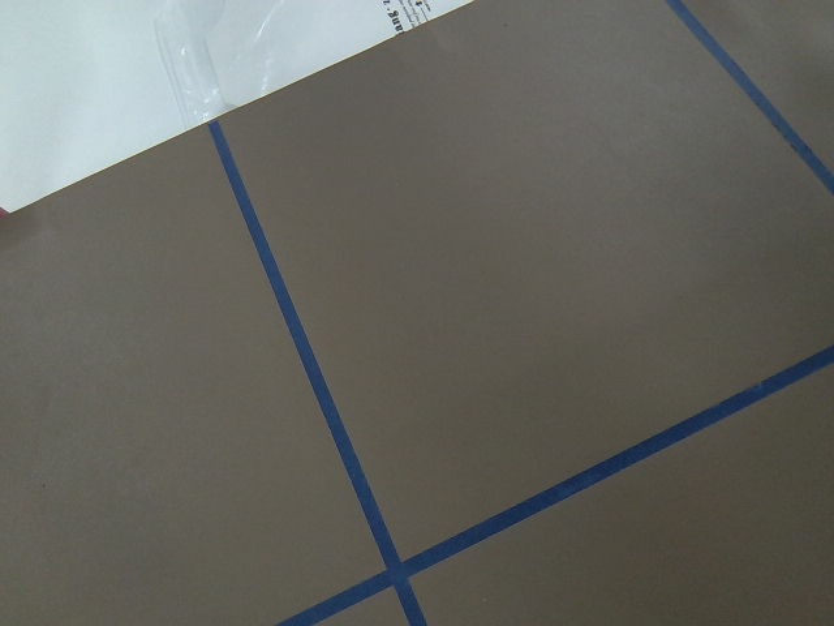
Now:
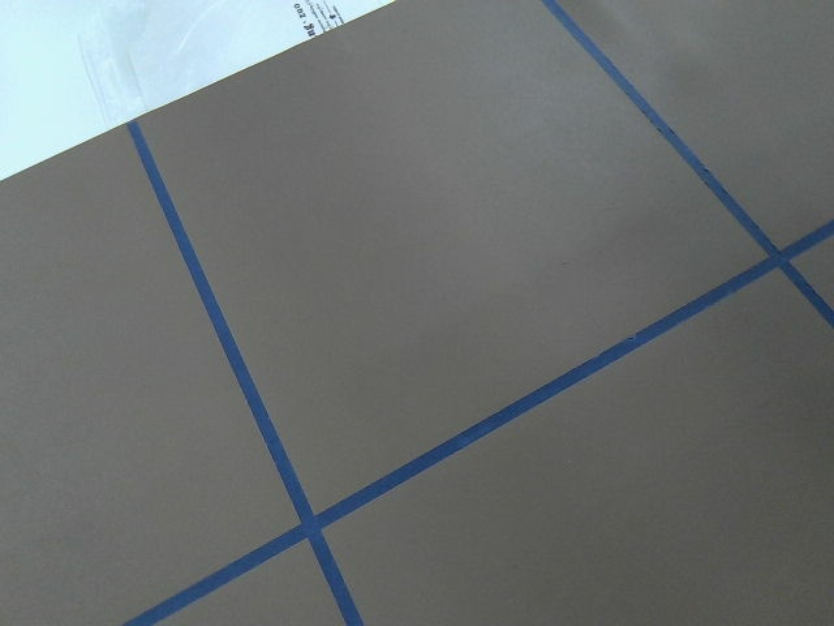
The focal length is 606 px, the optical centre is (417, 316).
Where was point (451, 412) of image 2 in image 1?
[551, 459]
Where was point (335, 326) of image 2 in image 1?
[425, 355]
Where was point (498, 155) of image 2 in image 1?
[607, 170]
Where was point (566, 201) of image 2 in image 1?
[683, 225]
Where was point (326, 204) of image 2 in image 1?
[417, 218]
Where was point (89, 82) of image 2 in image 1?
[165, 71]
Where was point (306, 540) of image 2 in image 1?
[392, 588]
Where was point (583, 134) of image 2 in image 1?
[704, 149]
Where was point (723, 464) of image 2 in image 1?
out of view
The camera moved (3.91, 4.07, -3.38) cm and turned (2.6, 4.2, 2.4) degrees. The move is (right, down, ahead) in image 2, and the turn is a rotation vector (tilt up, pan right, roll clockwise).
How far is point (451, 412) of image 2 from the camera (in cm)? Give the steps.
Same point in image 1: (551, 459)
Lens distortion: small
With the camera's turn undone = (551, 459) rotated by (-2.6, -4.2, -2.4) degrees = (513, 481)
Disparity in y = 481 − 412 = 69 px
Pixels from centre = 481 − 316 = 165 px
Depth = (focal length × move down − pixels from centre × move ahead) / disparity = (606 × 4.07 − 165 × (-3.38)) / 69 = (2466.42 − (-557.7)) / 69 = 3024.12 / 69 = 43.8 cm
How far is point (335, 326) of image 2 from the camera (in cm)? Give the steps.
Same point in image 1: (425, 355)
Lens distortion: small
With the camera's turn undone = (425, 355) rotated by (-2.6, -4.2, -2.4) degrees = (383, 383)
Disparity in y = 383 − 326 = 57 px
Pixels from centre = 383 − 316 = 67 px
Depth = (focal length × move down − pixels from centre × move ahead) / disparity = (606 × 4.07 − 67 × (-3.38)) / 57 = (2466.42 − (-226.46)) / 57 = 2692.88 / 57 = 47.2 cm
